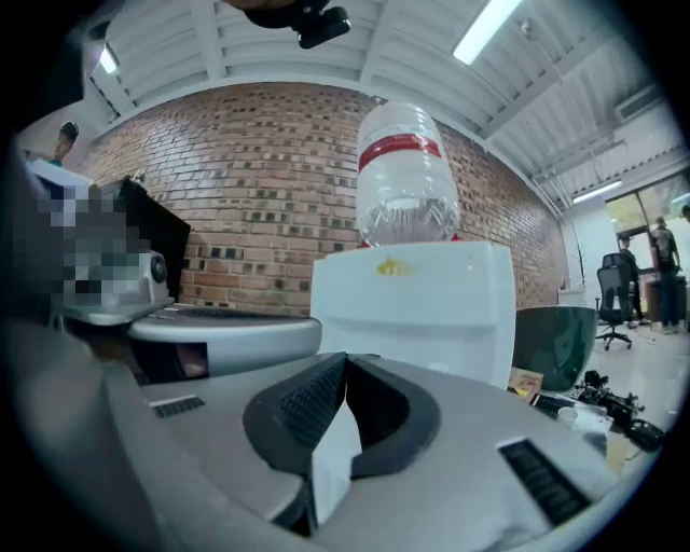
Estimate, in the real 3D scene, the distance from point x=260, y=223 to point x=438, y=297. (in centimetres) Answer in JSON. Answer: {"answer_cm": 71.1}
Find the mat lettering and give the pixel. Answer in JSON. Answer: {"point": null}
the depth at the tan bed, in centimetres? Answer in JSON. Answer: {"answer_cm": null}
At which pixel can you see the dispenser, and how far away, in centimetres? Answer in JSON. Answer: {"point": [416, 302], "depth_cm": 18.6}
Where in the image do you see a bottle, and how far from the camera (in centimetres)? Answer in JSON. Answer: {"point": [405, 190], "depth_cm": 26.0}
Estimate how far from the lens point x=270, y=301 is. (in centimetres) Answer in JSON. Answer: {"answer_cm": 61.4}
